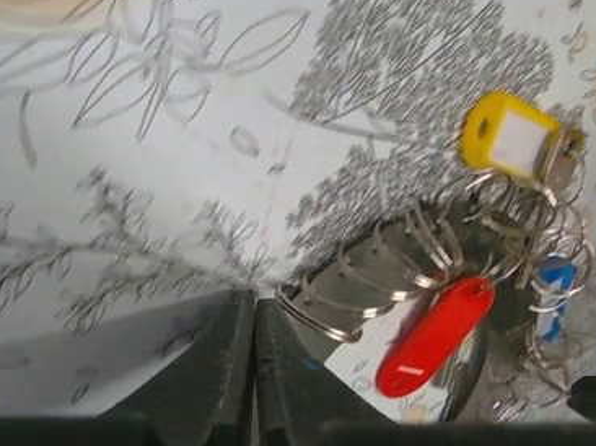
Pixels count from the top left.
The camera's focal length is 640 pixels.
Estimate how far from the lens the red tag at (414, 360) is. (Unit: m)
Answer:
The red tag at (414, 360) sits about 0.192 meters away.
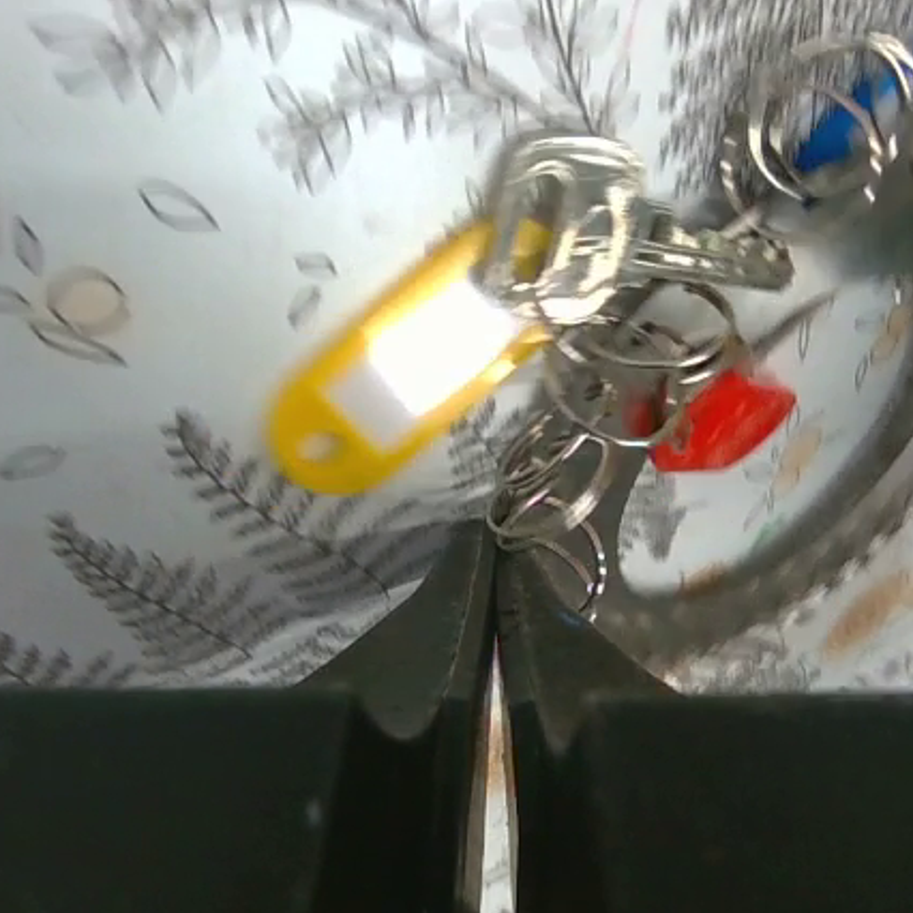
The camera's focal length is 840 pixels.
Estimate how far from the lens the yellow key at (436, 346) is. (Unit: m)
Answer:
The yellow key at (436, 346) sits about 0.119 meters away.
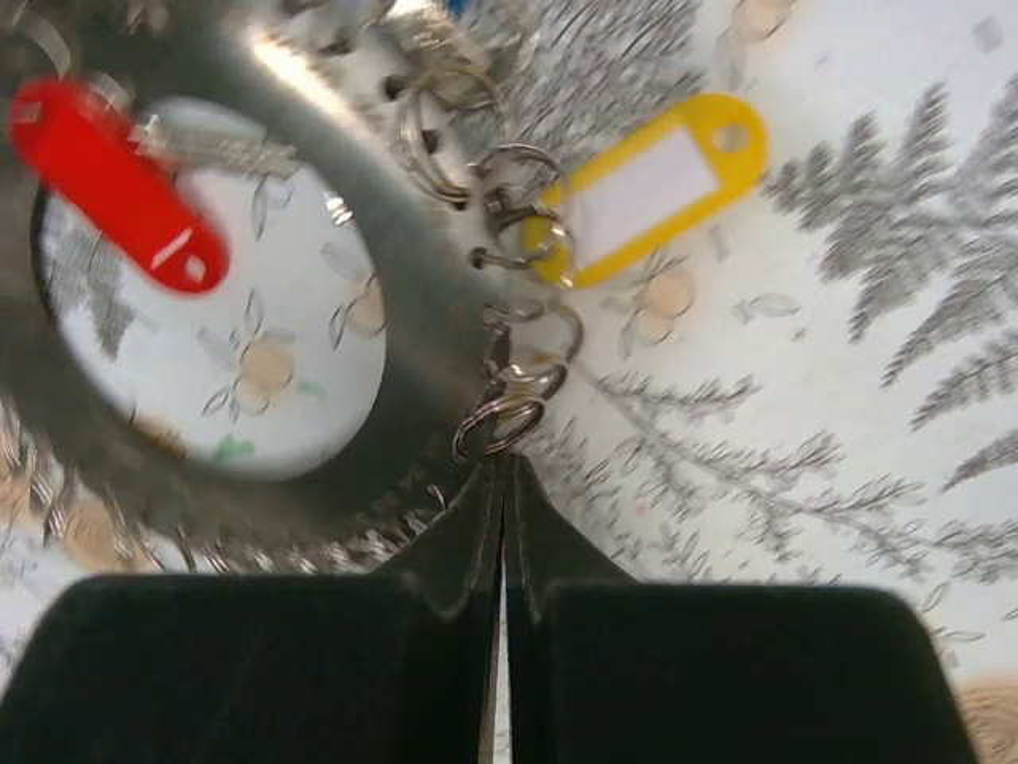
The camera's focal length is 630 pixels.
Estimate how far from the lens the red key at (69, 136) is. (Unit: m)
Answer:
The red key at (69, 136) sits about 0.126 meters away.
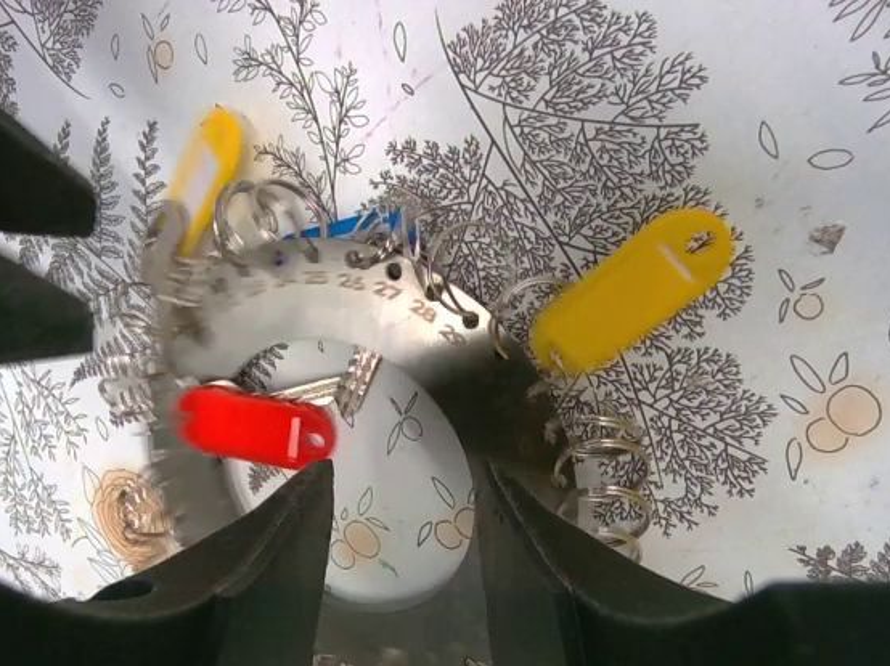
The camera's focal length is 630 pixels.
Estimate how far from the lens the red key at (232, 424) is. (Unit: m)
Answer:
The red key at (232, 424) sits about 0.194 meters away.
